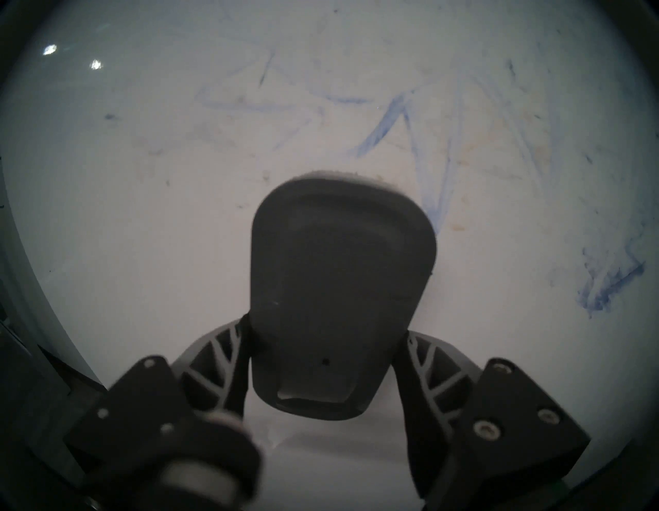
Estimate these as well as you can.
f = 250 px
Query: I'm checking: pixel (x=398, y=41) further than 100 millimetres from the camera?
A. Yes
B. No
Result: B
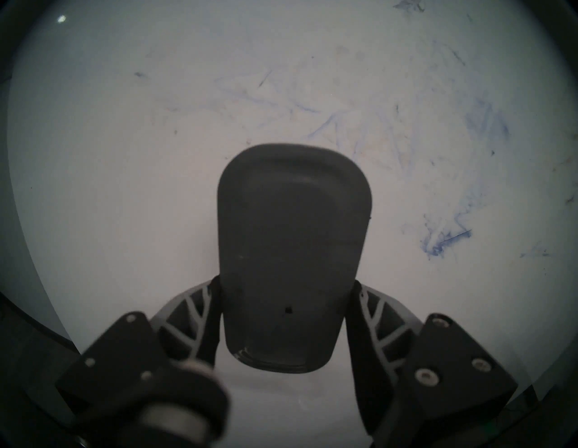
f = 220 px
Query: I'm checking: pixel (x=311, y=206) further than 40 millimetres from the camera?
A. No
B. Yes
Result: B
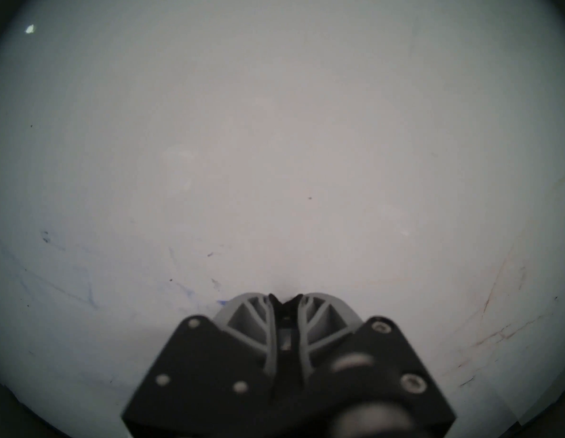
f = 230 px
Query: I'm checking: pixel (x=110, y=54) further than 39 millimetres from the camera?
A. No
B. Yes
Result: B
